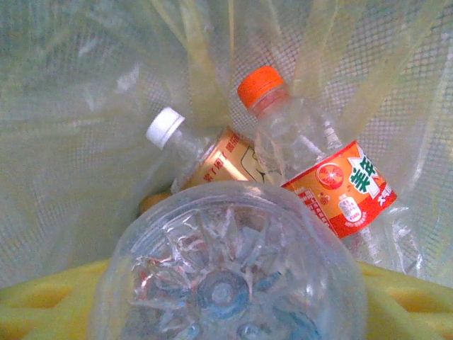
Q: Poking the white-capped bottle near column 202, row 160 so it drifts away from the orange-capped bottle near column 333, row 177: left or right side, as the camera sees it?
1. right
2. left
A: 1. right
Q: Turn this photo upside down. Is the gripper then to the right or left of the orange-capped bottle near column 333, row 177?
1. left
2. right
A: 2. right
